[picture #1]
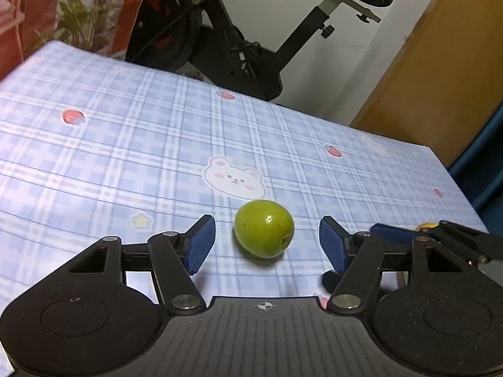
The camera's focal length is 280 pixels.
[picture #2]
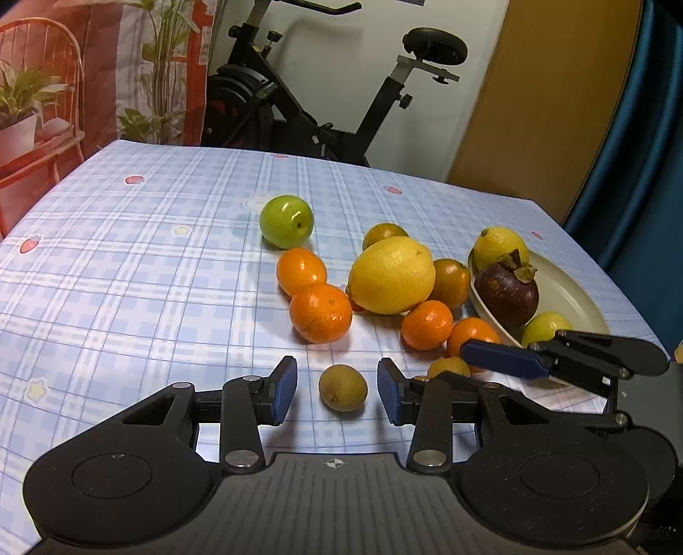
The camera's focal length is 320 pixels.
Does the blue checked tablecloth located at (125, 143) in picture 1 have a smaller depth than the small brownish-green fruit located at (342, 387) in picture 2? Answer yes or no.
no

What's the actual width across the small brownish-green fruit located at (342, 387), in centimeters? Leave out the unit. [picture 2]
2.8

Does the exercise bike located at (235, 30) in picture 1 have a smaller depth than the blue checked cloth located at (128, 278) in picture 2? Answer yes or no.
no

